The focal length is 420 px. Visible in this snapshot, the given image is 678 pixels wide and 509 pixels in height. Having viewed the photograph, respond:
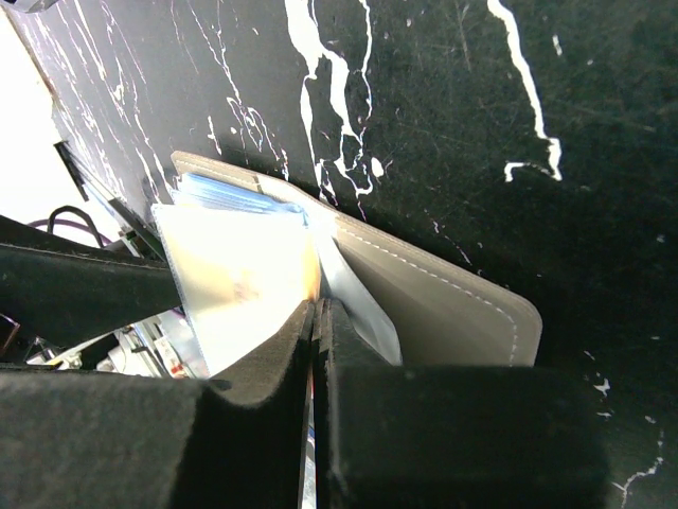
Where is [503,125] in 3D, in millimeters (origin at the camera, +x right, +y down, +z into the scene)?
(28, -23, 71)

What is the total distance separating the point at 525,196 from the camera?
0.242 feet

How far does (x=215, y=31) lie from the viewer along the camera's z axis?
126 millimetres

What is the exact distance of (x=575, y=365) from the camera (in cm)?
8.3

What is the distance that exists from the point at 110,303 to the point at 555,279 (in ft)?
0.518

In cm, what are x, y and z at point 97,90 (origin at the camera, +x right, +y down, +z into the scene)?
(-16.1, -11.1, 27.4)

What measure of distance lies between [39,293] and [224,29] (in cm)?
11.9

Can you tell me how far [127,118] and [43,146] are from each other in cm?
43.7

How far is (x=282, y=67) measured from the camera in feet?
0.360

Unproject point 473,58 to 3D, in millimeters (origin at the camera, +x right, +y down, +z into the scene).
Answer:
(22, -33, 69)

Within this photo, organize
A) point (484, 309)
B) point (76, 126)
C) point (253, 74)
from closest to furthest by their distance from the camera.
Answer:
point (484, 309)
point (253, 74)
point (76, 126)

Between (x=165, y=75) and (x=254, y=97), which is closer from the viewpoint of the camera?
(x=254, y=97)

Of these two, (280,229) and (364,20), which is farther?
(280,229)

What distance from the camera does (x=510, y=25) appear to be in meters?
0.062

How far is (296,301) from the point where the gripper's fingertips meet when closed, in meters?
0.008

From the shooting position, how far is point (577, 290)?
7.5cm

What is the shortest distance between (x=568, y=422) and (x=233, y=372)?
0.063 metres

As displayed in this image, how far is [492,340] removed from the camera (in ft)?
0.310

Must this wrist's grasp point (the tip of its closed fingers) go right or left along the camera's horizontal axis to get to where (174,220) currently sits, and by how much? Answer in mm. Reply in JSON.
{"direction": "left", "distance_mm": 48}

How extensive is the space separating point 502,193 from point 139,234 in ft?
1.300

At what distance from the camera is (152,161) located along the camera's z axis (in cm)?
25.7

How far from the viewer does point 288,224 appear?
0.134 metres

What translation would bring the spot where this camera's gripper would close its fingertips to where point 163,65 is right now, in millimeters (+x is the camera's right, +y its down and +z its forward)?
(-64, -96, 20)

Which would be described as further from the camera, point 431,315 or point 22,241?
point 22,241

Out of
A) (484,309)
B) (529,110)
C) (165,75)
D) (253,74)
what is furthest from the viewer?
(165,75)

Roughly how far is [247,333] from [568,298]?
0.129m

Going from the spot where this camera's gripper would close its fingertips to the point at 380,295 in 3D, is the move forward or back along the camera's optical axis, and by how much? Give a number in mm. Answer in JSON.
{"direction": "back", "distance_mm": 30}
